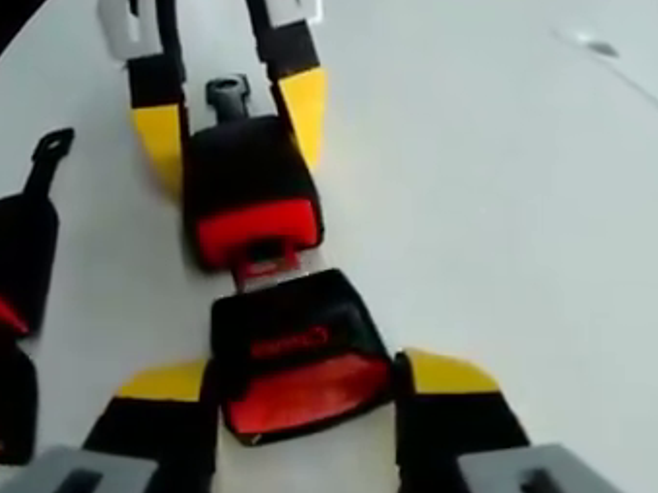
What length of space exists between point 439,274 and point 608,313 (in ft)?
0.265

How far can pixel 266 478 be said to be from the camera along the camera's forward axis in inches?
4.62

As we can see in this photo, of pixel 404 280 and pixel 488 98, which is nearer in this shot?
pixel 404 280

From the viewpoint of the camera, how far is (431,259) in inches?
6.72

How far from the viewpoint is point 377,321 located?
0.154 metres

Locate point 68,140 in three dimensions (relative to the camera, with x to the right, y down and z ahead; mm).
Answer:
(-169, -64, 222)

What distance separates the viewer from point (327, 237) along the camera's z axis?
18.0 cm

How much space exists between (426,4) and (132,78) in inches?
13.61

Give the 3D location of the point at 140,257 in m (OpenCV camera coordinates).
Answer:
(-0.084, 0.007, 0.172)

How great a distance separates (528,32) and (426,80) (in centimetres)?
17.4

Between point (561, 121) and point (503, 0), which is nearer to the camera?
point (561, 121)

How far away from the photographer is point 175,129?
0.522 feet

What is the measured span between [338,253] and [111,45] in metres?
0.131

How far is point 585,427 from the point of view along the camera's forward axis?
0.120m

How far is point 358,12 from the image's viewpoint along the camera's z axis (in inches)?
13.91

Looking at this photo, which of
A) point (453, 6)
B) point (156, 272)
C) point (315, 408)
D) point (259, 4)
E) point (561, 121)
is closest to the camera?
point (315, 408)

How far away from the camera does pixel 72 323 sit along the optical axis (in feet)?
0.491

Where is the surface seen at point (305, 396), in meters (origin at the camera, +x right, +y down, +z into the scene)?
(-0.006, 0.041, 0.106)

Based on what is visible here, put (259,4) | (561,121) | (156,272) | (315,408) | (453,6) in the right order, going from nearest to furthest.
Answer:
1. (315,408)
2. (259,4)
3. (156,272)
4. (561,121)
5. (453,6)

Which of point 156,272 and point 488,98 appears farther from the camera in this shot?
point 488,98

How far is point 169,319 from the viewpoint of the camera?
0.505 feet

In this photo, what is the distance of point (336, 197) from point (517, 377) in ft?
0.376

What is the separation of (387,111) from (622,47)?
32.3cm
